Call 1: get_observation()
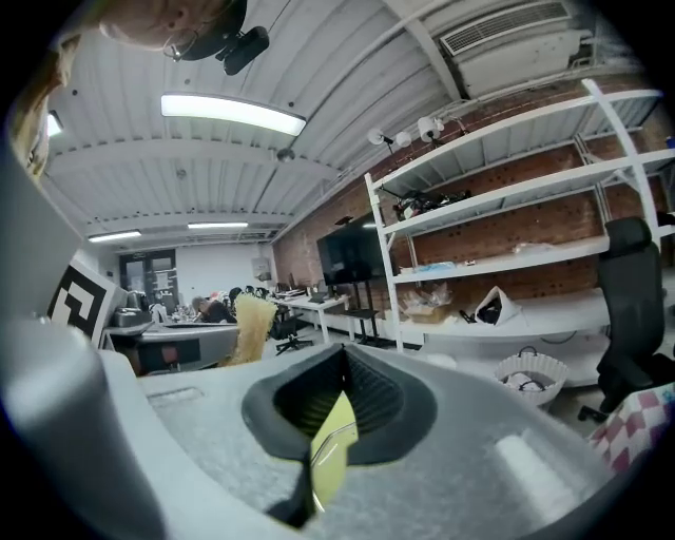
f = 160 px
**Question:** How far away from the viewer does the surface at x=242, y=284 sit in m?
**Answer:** 4.33

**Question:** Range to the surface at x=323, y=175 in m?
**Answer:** 2.37

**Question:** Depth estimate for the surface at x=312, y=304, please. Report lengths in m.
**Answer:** 2.42

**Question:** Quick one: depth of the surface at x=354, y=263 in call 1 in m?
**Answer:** 1.90

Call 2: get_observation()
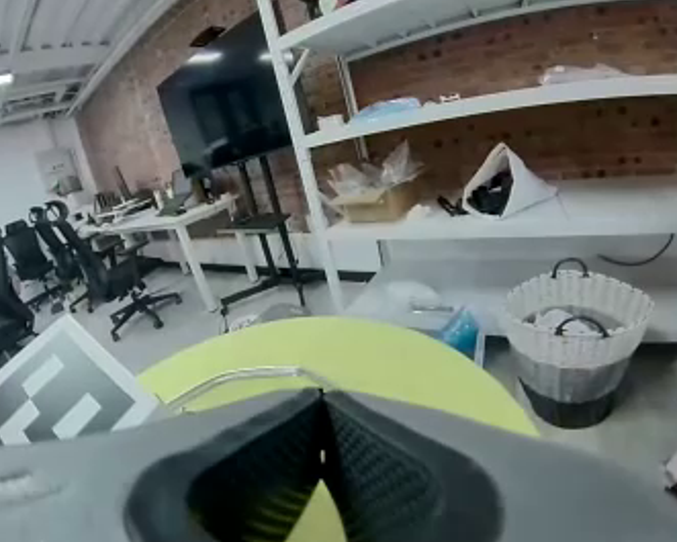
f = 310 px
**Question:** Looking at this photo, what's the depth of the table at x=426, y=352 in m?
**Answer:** 0.39

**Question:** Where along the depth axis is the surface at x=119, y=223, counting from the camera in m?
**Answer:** 2.58

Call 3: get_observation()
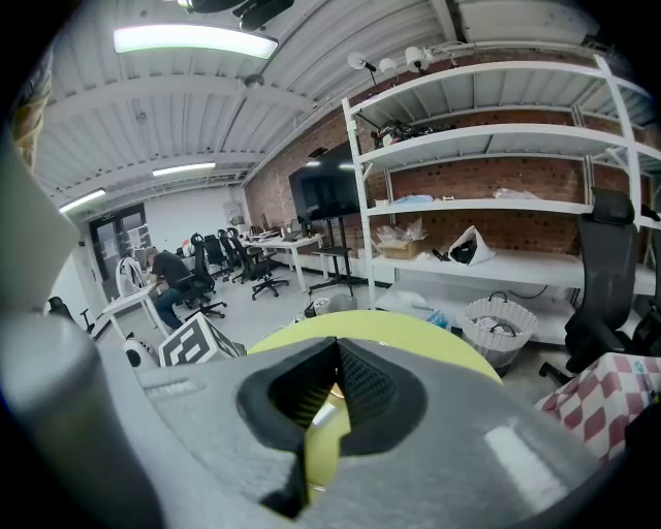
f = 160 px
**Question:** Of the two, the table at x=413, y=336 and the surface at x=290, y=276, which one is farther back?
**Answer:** surface at x=290, y=276

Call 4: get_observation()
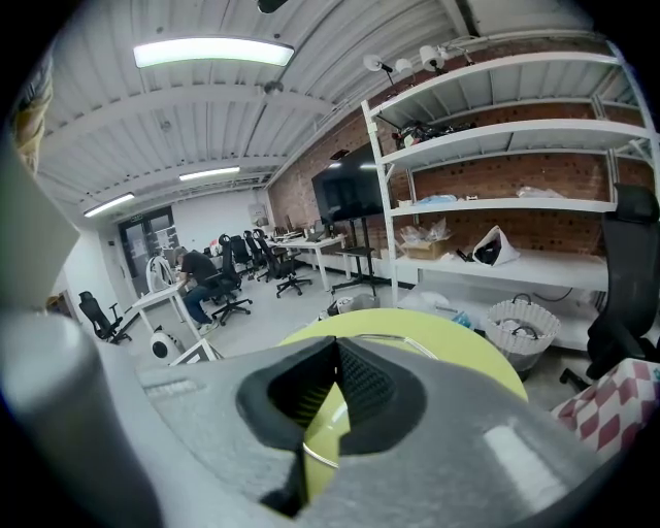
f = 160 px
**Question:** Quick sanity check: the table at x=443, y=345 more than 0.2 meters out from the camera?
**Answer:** Yes.

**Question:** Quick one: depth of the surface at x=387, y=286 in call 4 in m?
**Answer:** 2.16

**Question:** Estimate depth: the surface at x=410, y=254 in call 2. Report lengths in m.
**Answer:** 1.95

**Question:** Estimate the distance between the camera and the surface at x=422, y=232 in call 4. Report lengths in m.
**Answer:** 1.18

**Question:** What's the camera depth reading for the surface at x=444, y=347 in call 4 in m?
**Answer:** 0.29

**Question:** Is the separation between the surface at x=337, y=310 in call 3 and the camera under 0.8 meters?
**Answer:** No.

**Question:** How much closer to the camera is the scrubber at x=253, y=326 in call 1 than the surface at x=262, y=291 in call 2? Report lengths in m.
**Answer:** 2.16

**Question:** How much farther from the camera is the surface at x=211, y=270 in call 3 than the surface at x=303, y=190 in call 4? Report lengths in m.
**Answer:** 0.71

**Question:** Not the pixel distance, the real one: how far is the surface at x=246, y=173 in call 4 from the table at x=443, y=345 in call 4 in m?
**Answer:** 4.76

